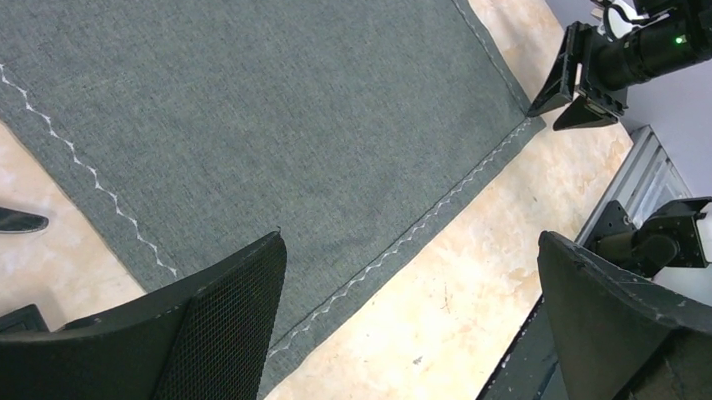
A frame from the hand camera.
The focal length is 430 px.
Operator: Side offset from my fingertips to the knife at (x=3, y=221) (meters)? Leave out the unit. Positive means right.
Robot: -0.260
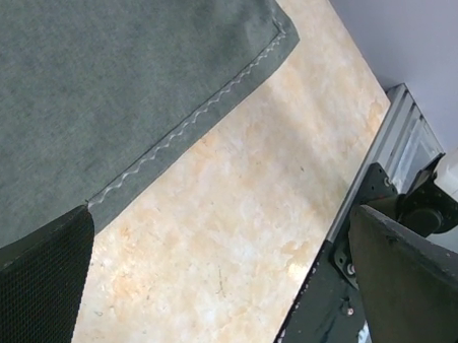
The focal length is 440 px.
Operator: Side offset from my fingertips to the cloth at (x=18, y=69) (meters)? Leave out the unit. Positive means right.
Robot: -0.167
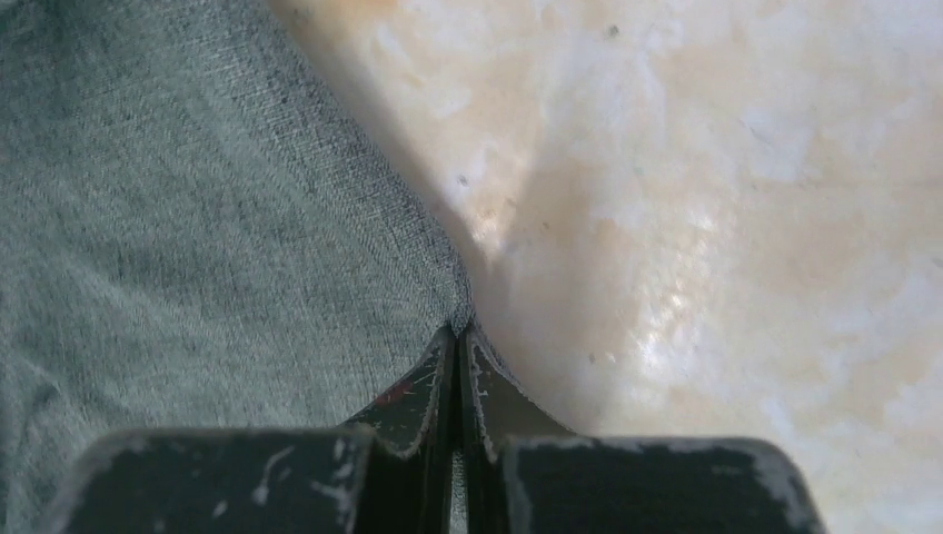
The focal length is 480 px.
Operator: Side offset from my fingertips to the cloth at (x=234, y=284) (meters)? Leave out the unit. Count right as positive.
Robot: -0.077
